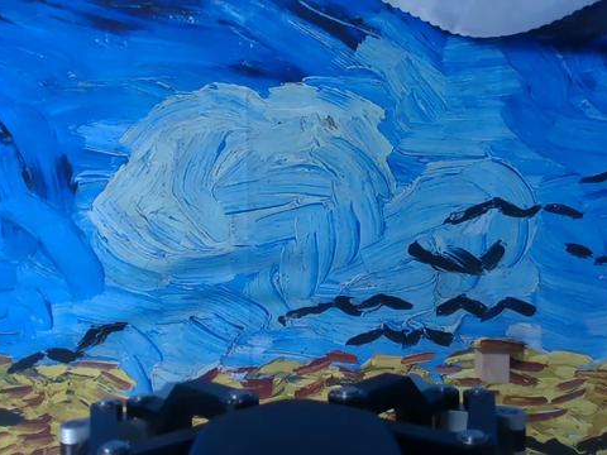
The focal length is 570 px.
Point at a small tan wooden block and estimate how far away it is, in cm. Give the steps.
Location: (492, 360)
Opposite edges: (474, 365), (508, 365)
Size in pixels = 508 - 474 = 34 px
Real size: about 2.4 cm
Distance from the camera = focal length * real size / size in pixels = 570 * 2.4 / 34 = 40.2 cm
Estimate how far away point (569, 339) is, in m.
0.432
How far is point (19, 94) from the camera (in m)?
0.424
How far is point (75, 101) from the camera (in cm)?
42.5
